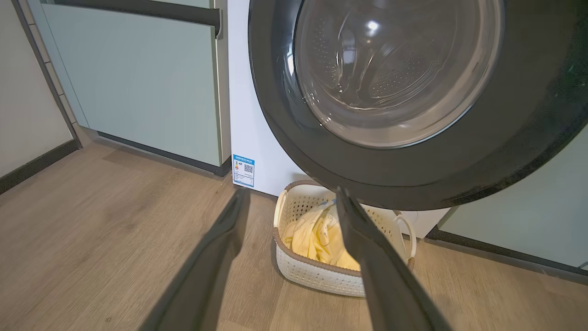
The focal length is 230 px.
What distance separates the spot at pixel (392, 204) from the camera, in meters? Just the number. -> 0.389
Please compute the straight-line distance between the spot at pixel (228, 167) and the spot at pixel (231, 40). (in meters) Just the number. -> 0.419
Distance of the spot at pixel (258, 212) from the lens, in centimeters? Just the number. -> 68.6
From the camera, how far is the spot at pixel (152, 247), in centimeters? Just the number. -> 57.7
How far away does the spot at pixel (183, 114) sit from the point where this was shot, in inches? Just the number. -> 24.4
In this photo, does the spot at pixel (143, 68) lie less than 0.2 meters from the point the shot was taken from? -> No.
